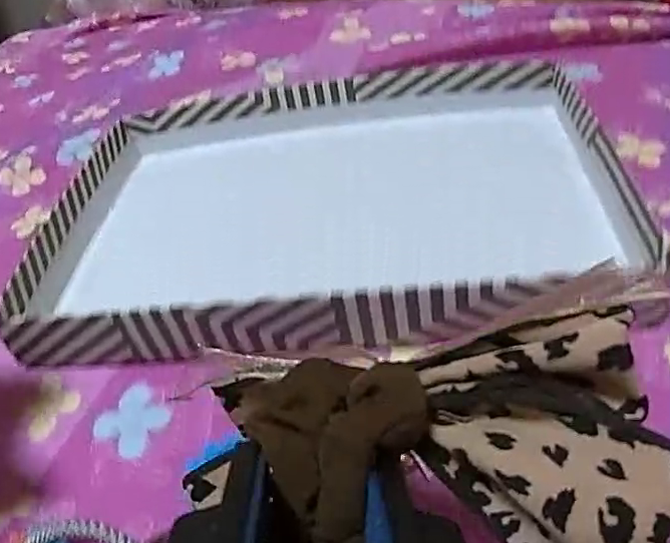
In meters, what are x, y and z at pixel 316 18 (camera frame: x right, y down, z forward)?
(-0.019, -0.298, 0.678)

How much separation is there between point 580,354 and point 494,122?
0.992 feet

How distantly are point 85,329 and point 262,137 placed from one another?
8.67 inches

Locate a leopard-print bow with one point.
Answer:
(565, 482)

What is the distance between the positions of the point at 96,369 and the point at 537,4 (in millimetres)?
539

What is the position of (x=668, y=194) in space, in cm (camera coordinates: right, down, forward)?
(19.7, -4.7, 32.2)

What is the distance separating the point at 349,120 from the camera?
1.414 ft

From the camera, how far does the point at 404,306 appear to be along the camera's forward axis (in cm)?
25.0

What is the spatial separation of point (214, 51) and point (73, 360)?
18.06 inches

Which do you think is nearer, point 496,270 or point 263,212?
point 496,270

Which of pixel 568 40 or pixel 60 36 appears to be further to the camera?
pixel 60 36

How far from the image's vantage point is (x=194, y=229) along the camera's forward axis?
0.368 metres

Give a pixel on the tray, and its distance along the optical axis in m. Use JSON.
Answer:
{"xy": [334, 327], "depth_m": 0.260}

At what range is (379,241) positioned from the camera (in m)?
0.327

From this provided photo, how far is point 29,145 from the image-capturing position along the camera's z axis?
553 mm

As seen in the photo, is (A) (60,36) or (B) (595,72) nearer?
(B) (595,72)

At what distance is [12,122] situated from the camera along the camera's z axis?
0.620 m

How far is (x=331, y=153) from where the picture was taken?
408 millimetres

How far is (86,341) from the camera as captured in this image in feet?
0.909
